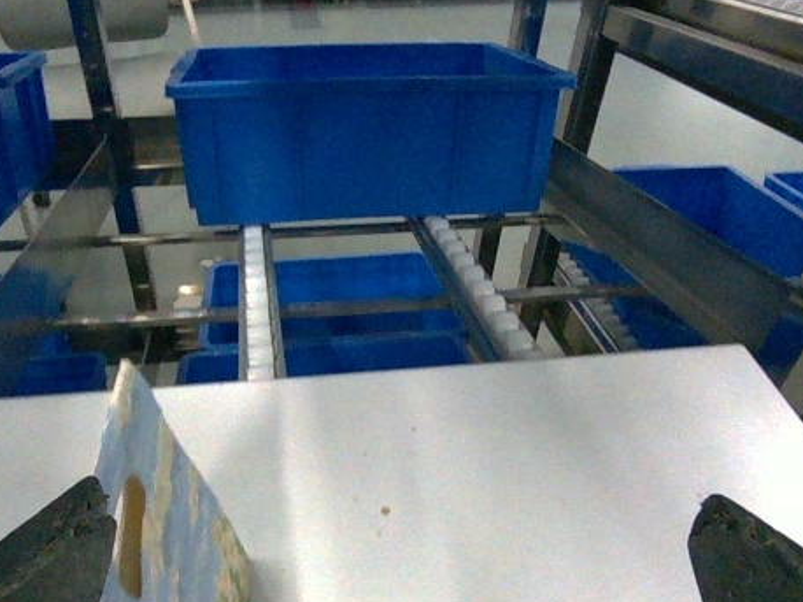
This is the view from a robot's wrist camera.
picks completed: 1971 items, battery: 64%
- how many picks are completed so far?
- 1971 items have been picked so far.
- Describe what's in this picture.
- A white work surface with a patterned light-blue upright object at the left, in front of a metal rack with white roller tracks and several blue plastic bins.
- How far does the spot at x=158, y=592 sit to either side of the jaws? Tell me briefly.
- Roughly 0.071 metres to the left for the spot at x=158, y=592.
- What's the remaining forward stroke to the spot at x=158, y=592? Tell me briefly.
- 0.084 metres along the approach axis.
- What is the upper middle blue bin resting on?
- The rack's white roller tracks
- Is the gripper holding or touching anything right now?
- Nothing between the fingers
